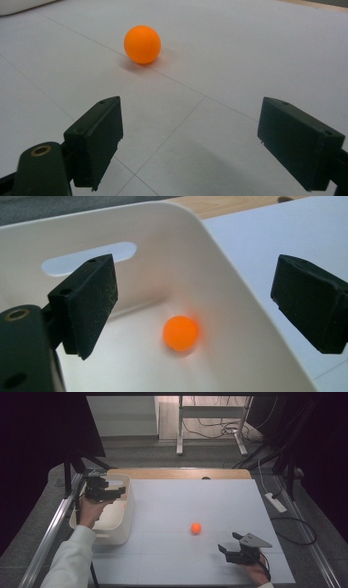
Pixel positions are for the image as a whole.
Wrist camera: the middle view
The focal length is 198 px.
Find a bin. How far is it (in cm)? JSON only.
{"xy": [243, 310], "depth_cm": 13.9}
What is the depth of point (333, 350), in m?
0.07
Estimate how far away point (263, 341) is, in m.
0.13
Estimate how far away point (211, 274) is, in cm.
16.3
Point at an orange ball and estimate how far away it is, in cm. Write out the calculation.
Location: (180, 333)
Endpoints: (173, 348), (188, 317)
Size in pixels = √((188 − 173)² + (348 − 317)²) = 34 px
True size ≈ 4.0 cm
Distance from the camera = focal length × true size ÷ size in pixels = 198 × 4.0 ÷ 34 = 23.3 cm
